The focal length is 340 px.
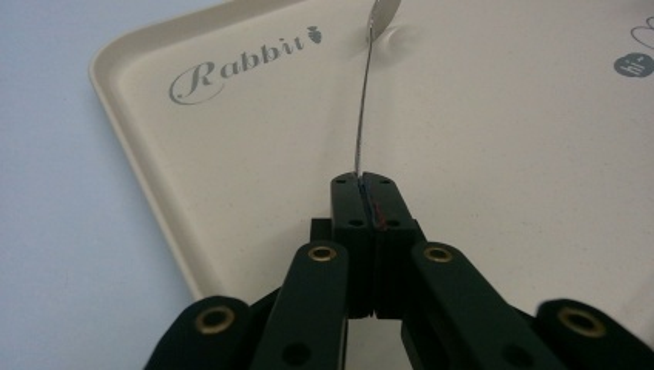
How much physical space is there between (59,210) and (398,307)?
0.474 ft

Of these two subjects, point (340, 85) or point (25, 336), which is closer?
point (25, 336)

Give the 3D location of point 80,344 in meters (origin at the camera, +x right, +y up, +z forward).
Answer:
(-0.082, -0.053, 0.110)

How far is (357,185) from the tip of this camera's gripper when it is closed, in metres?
0.01

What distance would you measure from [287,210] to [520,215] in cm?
9.8

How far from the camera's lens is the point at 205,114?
173 millimetres

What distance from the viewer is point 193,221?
0.14 meters

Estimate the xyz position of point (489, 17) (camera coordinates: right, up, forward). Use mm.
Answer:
(113, 117, 231)

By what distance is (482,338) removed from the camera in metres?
0.05

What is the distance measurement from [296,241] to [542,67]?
0.595 feet

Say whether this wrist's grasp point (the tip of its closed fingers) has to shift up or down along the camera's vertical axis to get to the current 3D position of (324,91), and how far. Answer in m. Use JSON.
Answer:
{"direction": "up", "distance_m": 0.059}

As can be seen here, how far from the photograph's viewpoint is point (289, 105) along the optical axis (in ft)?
0.58

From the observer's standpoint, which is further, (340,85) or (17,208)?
(340,85)

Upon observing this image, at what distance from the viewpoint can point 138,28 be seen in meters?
0.20

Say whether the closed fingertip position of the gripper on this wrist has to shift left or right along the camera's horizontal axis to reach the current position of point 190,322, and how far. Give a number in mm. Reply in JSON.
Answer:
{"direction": "left", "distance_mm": 33}

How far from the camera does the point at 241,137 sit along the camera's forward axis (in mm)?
163

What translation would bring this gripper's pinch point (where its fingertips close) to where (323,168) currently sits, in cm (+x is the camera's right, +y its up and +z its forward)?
(-1.1, 1.5, 3.9)

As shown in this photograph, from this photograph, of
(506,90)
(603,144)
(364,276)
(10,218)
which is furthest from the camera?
(506,90)

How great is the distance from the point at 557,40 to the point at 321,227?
0.22 metres

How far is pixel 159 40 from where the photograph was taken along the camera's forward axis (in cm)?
20.2

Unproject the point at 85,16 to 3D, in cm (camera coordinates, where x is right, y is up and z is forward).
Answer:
(-17.0, 11.9, 23.4)

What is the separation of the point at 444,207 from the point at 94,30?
0.25 meters

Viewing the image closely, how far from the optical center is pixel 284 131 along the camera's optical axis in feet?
0.54

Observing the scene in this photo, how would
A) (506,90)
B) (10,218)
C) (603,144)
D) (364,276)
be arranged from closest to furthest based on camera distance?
(364,276) → (10,218) → (603,144) → (506,90)

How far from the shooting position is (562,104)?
0.592 ft

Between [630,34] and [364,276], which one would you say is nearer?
[364,276]

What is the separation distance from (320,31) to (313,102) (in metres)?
0.07
